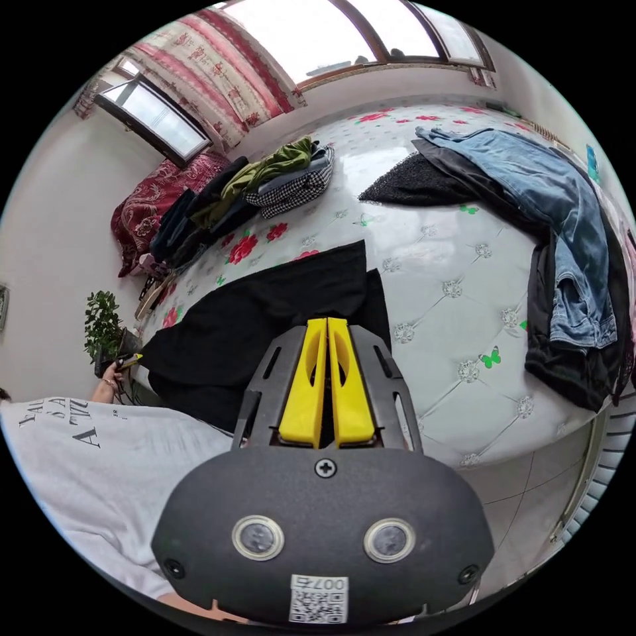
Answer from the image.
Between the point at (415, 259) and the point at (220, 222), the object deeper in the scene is the point at (220, 222).
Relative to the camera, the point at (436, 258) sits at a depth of 288 mm.
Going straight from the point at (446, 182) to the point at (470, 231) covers 145 mm.
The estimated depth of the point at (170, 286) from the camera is 893 mm.
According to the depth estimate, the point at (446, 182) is 294 mm from the camera.
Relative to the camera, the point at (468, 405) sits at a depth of 195 mm.
